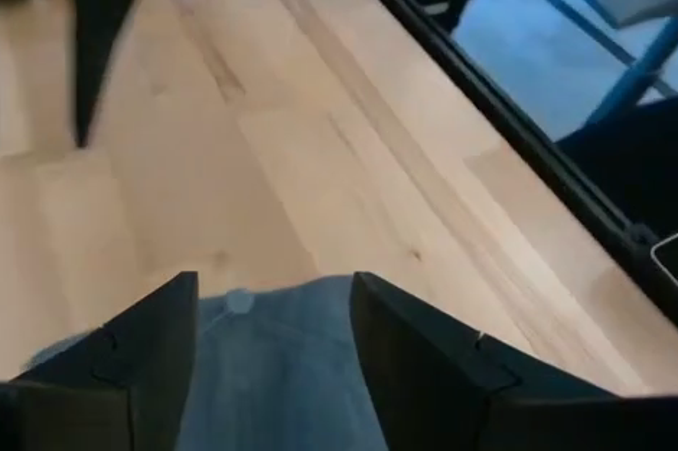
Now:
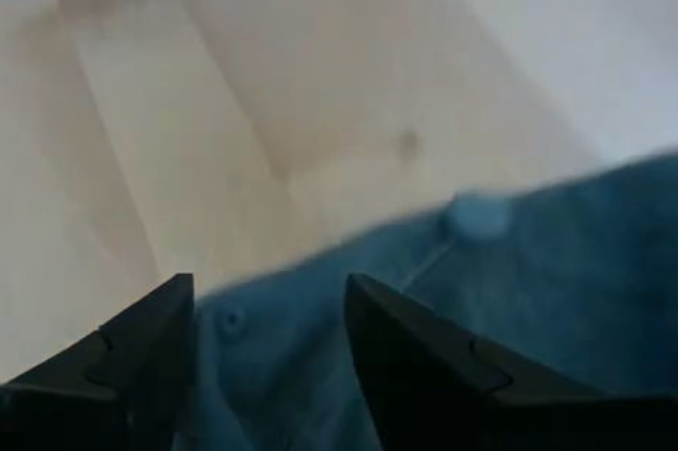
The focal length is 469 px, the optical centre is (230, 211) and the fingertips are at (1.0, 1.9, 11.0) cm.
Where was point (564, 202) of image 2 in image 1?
[284, 296]
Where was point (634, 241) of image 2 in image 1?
[312, 316]
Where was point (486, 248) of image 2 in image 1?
[241, 318]
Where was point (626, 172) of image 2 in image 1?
[314, 282]
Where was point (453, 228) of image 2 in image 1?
[225, 307]
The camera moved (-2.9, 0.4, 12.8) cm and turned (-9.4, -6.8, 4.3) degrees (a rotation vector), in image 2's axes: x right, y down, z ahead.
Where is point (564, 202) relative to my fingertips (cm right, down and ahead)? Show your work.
In image 1: (284, 296)
Lens distortion: small
Without the rotation = (284, 296) rotated by (9.4, 6.8, -4.3) degrees = (344, 213)
Disparity in x = 344 − 564 = -220 px
Pixels from centre = 344 − 230 = 114 px
Depth = (focal length × move right − pixels from centre × move ahead) / disparity = (469 × (-2.9) − 114 × 12.8) / (-220) = (-1360.1 − 1459.2) / (-220) = -2819.3 / (-220) = 12.8 cm
Right of the camera = (x − centre x) × depth / focal length = (564 − 230) × 12.8 / 469 = 9.1 cm
Down from the camera = (y − centre y) × depth / focal length = (202 − 211) × 12.8 / 469 = -0.2 cm
Offset = (right, down, depth) − fingertips = (9.1, -0.2, 12.8) − (1.0, 1.9, 11.0) = (8.1, -2.1, 1.8) cm
Between the fingers? no
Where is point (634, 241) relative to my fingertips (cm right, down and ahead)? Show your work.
In image 1: (312, 316)
Lens distortion: small
Without the rotation = (312, 316) rotated by (9.4, 6.8, -4.3) degrees = (373, 231)
Disparity in x = 373 − 634 = -261 px
Pixels from centre = 373 − 230 = 143 px
Depth = (focal length × move right − pixels from centre × move ahead) / disparity = (469 × (-2.9) − 143 × 12.8) / (-261) = (-1360.1 − 1830.4) / (-261) = -3190.5 / (-261) = 12.2 cm
Right of the camera = (x − centre x) × depth / focal length = (634 − 230) × 12.2 / 469 = 10.5 cm
Down from the camera = (y − centre y) × depth / focal length = (241 − 211) × 12.2 / 469 = 0.8 cm
Offset = (right, down, depth) − fingertips = (10.5, 0.8, 12.2) − (1.0, 1.9, 11.0) = (9.5, -1.1, 1.2) cm
Between the fingers? no
